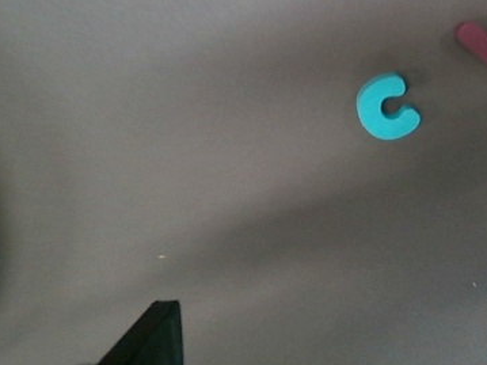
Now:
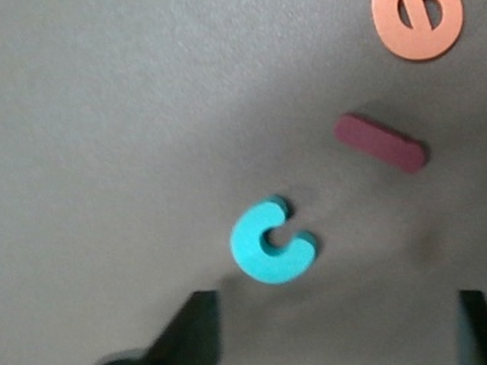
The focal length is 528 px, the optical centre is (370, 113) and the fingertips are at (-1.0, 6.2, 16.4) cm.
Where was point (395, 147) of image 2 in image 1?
out of view
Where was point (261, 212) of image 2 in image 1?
[388, 83]
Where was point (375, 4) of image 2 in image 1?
out of view
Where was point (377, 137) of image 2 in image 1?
[486, 44]
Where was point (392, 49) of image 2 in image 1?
out of view
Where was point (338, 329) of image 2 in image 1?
[421, 182]
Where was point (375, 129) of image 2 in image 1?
[485, 38]
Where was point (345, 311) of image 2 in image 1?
[429, 170]
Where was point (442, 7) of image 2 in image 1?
out of view
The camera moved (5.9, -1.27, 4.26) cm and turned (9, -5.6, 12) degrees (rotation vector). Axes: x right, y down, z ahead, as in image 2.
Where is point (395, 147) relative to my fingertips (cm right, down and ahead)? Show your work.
Same point in image 1: out of view, so can't triangulate
Estimated depth ≈ 15.3 cm
Right of the camera = (x − centre x) × depth ÷ focal length = (395 − 370) × 15.3 ÷ 528 = 0.7 cm
Down from the camera = (y − centre y) × depth ÷ focal length = (147 − 113) × 15.3 ÷ 528 = 1.0 cm
From the fingertips = (right, down, depth) − fingertips = (0.7, 1.0, 15.3) − (-1.0, 6.2, 16.4) = (1.7, -5.2, -1.1) cm
Between the fingers? no
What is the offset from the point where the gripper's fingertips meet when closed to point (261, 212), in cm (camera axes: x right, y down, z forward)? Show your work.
Same point in image 1: (388, 83)
Lens distortion: small
With the camera's turn undone = (388, 83) rotated by (-9, 5.6, -12) degrees = (442, 157)
Shift in x = 442 − 261 = 181 px
Pixels from centre = 442 − 370 = 72 px
Depth = (focal length × move right − pixels from centre × move ahead) ÷ shift = (528 × 5.9 − 72 × 4.26) ÷ 181 = (3115.2 − 306.72) ÷ 181 = 2808.48 ÷ 181 = 15.5 cm
Right of the camera = (x − centre x) × depth ÷ focal length = (261 − 370) × 15.5 ÷ 528 = -3.2 cm
Down from the camera = (y − centre y) × depth ÷ focal length = (212 − 113) × 15.5 ÷ 528 = 2.9 cm
From the fingertips = (right, down, depth) − fingertips = (-3.2, 2.9, 15.5) − (-1.0, 6.2, 16.4) = (-2.2, -3.3, -0.9) cm
Between the fingers? no
